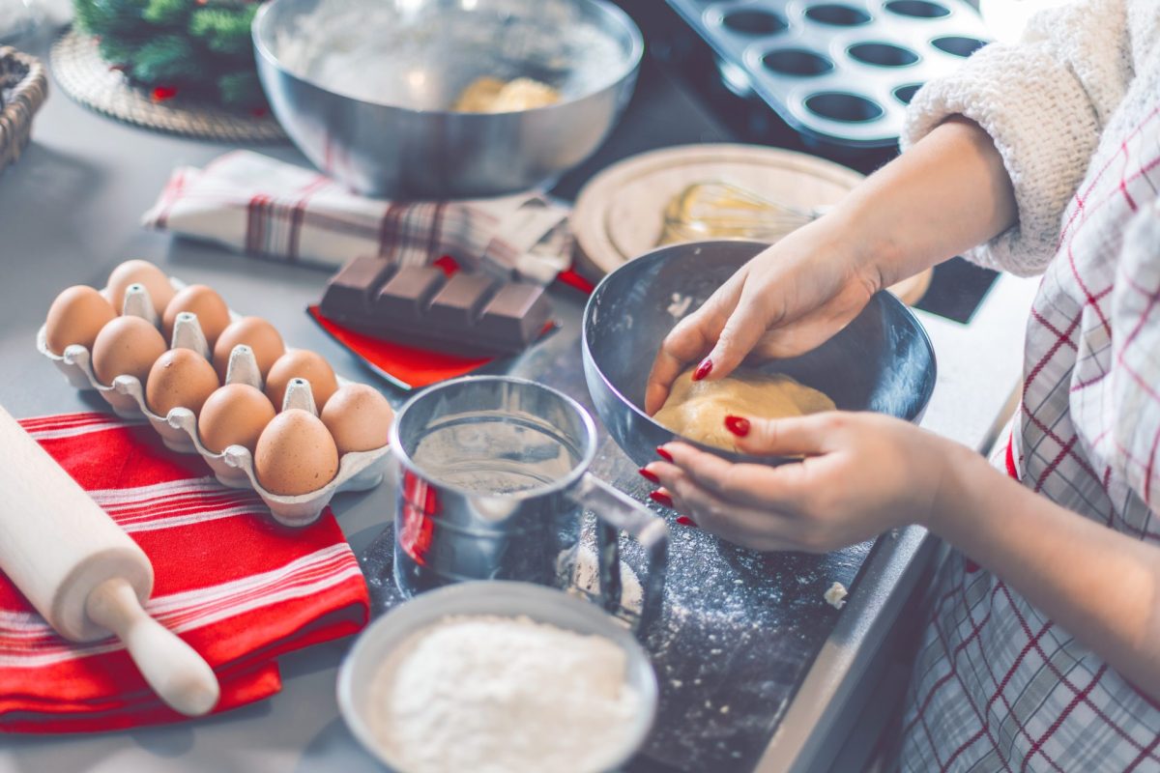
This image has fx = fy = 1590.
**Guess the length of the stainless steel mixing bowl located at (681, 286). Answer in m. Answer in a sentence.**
The span of the stainless steel mixing bowl located at (681, 286) along its longest direction is 0.229 meters.

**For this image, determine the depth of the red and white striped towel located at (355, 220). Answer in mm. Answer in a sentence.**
The depth of the red and white striped towel located at (355, 220) is 1227 millimeters.

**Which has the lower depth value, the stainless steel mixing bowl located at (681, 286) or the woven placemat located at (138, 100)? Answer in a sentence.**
Depth-wise, of the stainless steel mixing bowl located at (681, 286) and the woven placemat located at (138, 100), the nearer is the stainless steel mixing bowl.

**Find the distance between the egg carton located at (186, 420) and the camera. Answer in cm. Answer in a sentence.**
The estimated depth of the egg carton located at (186, 420) from the camera is 95.7 centimeters.

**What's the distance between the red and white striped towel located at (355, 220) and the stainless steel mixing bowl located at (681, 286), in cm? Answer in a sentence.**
Taking depth into account, the red and white striped towel located at (355, 220) and the stainless steel mixing bowl located at (681, 286) are 29.5 centimeters apart.

